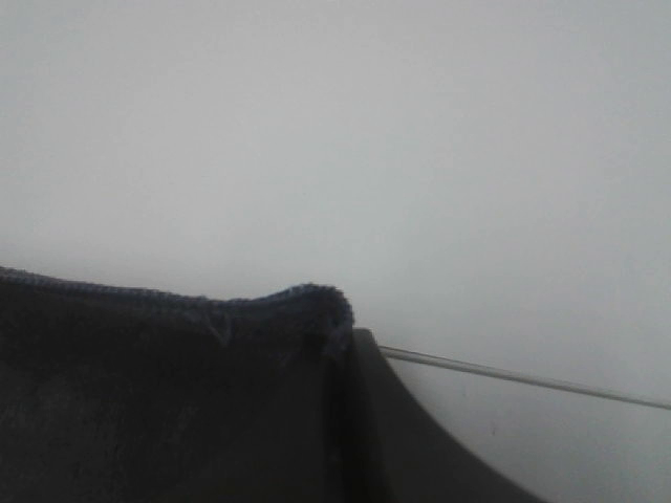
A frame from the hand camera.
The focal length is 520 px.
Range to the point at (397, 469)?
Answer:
67 mm
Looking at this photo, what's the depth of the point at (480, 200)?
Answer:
204 mm
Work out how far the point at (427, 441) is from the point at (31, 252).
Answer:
157 mm
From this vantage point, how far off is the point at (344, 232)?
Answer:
191 mm
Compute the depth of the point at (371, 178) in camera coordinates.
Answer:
208 mm
